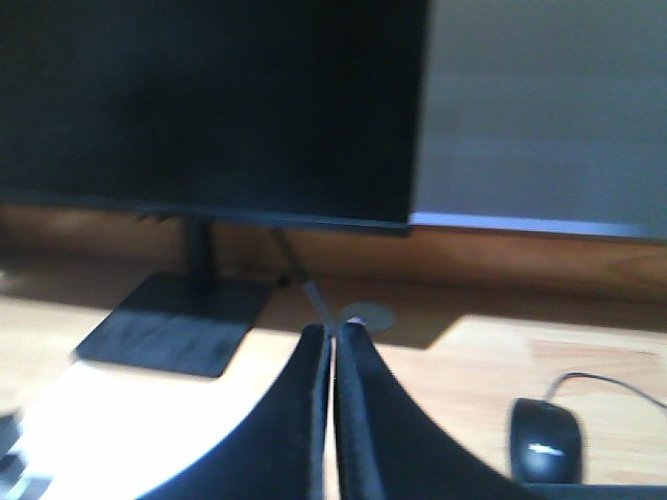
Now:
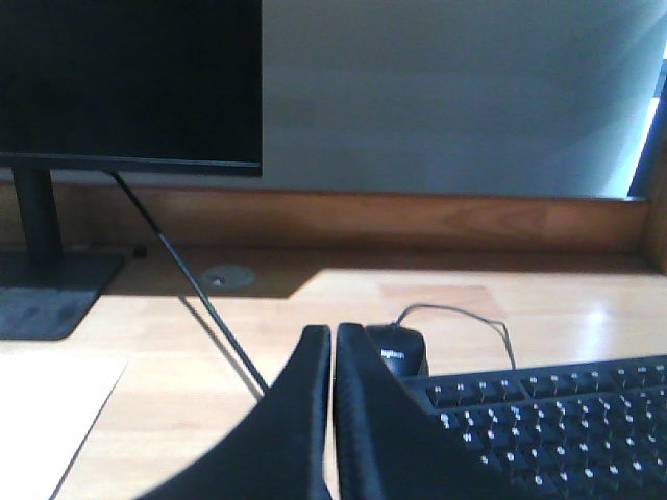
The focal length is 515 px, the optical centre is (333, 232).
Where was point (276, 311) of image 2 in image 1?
[414, 365]
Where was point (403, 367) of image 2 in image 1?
[558, 466]
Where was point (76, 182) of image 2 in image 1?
hidden
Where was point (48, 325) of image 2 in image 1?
[205, 361]
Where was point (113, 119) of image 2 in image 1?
[267, 179]
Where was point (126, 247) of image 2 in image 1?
[272, 274]
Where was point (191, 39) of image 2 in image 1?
[344, 103]
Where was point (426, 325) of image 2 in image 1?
[584, 402]
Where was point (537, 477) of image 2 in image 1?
out of view
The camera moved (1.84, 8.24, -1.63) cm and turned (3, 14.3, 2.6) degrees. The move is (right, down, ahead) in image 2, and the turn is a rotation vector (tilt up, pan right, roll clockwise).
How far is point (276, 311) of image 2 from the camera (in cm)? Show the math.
Match in image 1: (414, 365)
Lens distortion: small
With the camera's turn undone = (414, 365) rotated by (-3, -14.3, -2.6) degrees = (292, 392)
Parallax in y = 392 − 311 = 81 px
Pixels from centre = 392 − 232 = 160 px
Depth = (focal length × move down − pixels from centre × move ahead) / parallax = (515 × 8.24 − 160 × (-1.63)) / 81 = (4243.6 − (-260.8)) / 81 = 4504.4 / 81 = 55.6 cm
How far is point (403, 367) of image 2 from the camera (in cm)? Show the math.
Match in image 1: (558, 466)
Lens distortion: small
With the camera's turn undone = (558, 466) rotated by (-3, -14.3, -2.6) degrees = (431, 473)
Parallax in y = 473 − 367 = 106 px
Pixels from centre = 473 − 232 = 241 px
Depth = (focal length × move down − pixels from centre × move ahead) / parallax = (515 × 8.24 − 241 × (-1.63)) / 106 = (4243.6 − (-392.83)) / 106 = 4636.43 / 106 = 43.7 cm
